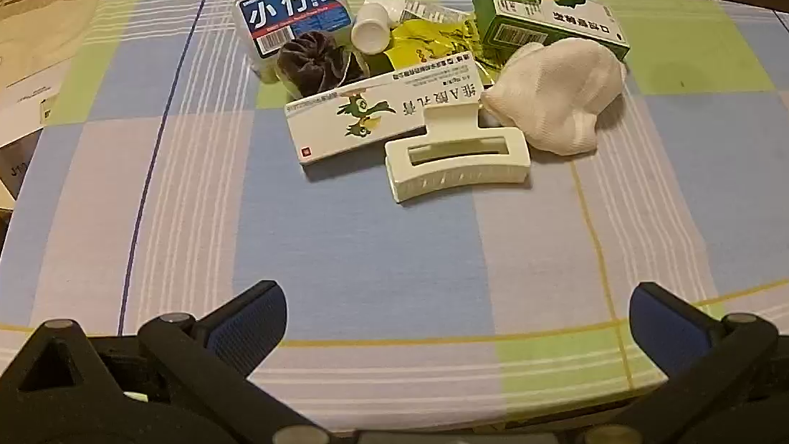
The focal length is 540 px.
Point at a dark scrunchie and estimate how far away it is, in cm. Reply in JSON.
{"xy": [312, 62], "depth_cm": 35.9}
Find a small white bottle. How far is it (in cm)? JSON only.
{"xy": [373, 23], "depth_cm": 36.2}
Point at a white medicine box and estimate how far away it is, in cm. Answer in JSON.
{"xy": [357, 126], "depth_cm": 32.7}
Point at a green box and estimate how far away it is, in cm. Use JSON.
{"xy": [547, 26], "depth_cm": 37.6}
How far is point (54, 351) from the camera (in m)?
0.071
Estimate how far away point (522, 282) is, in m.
0.307
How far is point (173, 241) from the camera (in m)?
0.301
